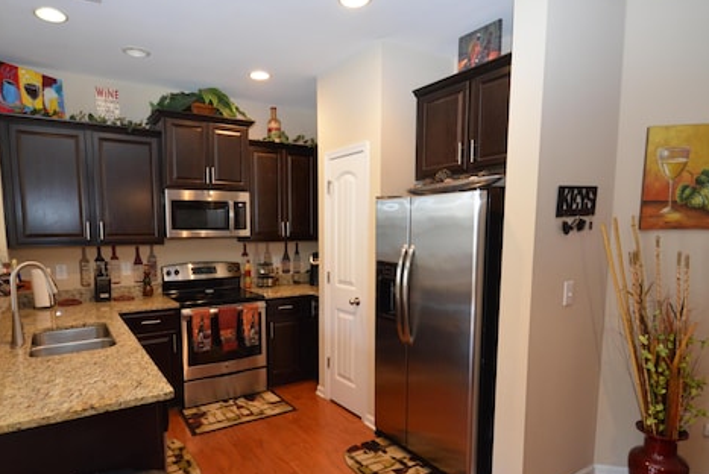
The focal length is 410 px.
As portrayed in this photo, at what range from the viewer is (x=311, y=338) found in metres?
3.80

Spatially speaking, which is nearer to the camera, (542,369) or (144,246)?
(542,369)

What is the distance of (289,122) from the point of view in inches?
173

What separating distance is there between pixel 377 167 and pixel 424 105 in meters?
0.52

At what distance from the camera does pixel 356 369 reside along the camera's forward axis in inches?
123

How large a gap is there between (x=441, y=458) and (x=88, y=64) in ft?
12.1

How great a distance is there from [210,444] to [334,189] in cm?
206

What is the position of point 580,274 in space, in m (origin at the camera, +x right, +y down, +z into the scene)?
(1.18, 0.20, 2.30)

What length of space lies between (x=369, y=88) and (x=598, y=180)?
59.7 inches

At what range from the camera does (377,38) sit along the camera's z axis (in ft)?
9.30

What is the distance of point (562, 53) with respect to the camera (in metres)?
2.07

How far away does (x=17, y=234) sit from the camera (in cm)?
277

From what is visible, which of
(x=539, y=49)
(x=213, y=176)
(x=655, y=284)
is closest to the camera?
(x=539, y=49)

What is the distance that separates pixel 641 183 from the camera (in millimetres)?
2424

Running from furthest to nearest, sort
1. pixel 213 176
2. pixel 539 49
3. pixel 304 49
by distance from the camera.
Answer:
pixel 213 176, pixel 304 49, pixel 539 49

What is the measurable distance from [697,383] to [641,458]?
46cm

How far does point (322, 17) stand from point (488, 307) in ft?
6.26

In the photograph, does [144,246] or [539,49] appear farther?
[144,246]

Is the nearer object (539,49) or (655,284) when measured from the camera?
(539,49)

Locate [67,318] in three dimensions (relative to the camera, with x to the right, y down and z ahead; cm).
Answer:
(-193, 55, 256)

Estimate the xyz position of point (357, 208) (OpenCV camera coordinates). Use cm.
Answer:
(1, -20, 307)

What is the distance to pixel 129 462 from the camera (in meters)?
1.36

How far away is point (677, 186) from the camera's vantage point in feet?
7.86
